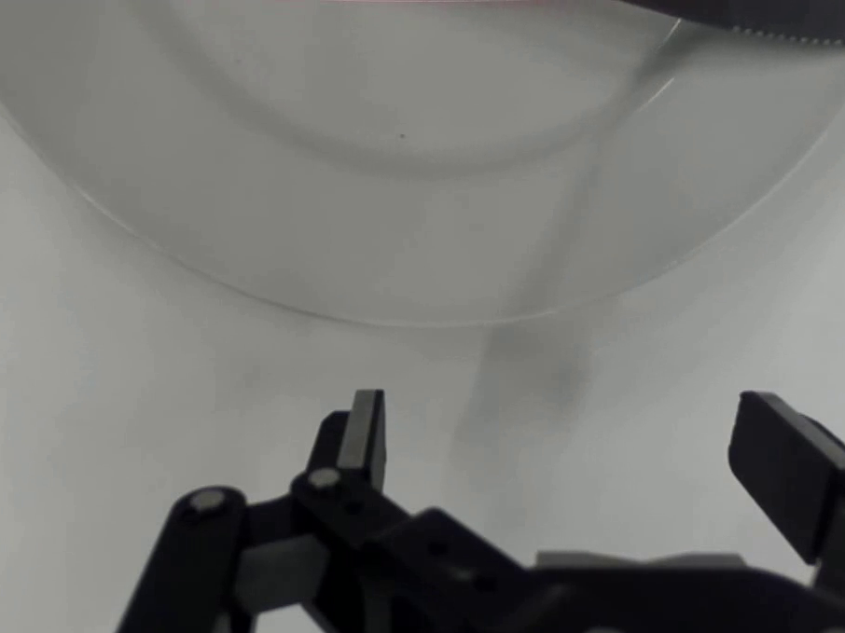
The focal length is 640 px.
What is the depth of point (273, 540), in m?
0.106
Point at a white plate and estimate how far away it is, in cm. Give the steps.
Location: (408, 161)
Endpoints: (48, 161), (796, 161)
Size in the image = 796 - 48 = 748 px
Actual size ≈ 19.7 cm
Depth = focal length * actual size / size in the image = 640 * 19.7 / 748 = 16.9 cm
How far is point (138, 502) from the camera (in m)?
0.187
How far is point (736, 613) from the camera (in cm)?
7.9
